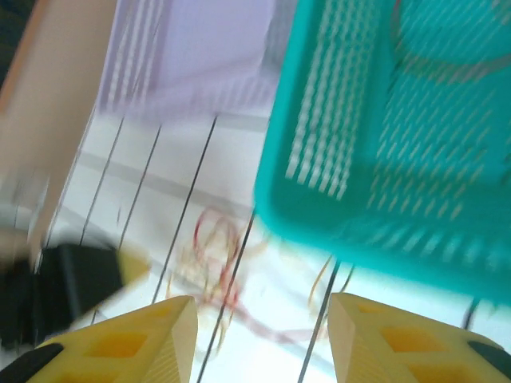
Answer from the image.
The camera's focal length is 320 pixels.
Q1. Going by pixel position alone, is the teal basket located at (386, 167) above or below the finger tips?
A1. above

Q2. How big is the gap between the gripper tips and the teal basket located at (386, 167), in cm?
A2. 21.2

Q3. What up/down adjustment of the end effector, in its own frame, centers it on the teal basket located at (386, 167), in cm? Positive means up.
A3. -2.5

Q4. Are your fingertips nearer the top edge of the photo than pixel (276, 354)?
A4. yes

